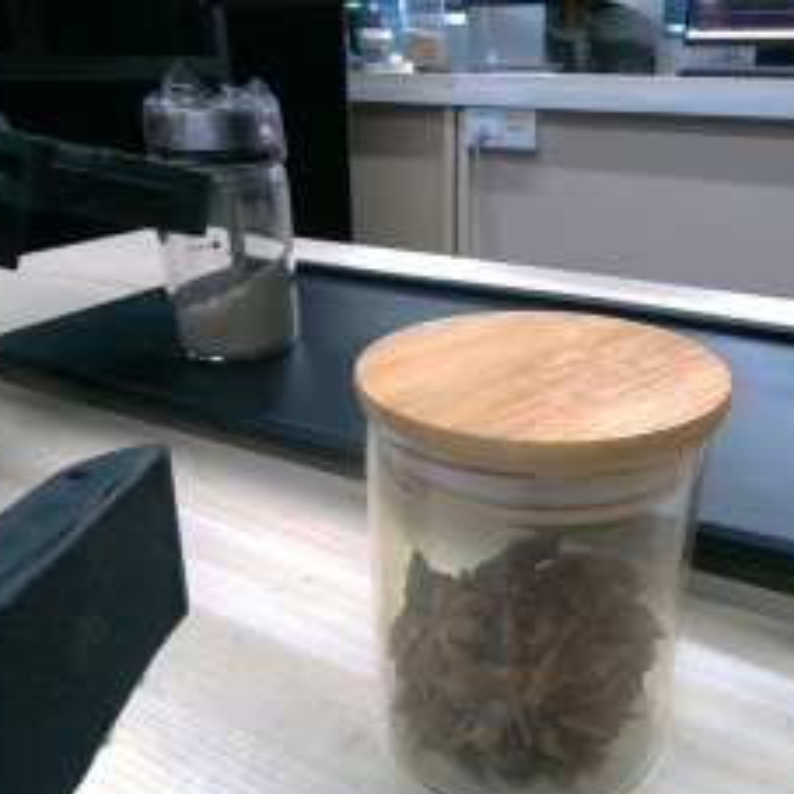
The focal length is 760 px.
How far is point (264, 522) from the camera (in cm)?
24.6
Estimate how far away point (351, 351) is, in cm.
36.1
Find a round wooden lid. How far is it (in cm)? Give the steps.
Pixel: (512, 393)
Edge pixels: (358, 393), (729, 393)
Size in pixels = 729 - 358 = 371 px
Physical size: about 6.1 cm
Depth = focal length * physical size / size in pixels = 760 * 6.1 / 371 = 12.5 cm
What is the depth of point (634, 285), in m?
0.516
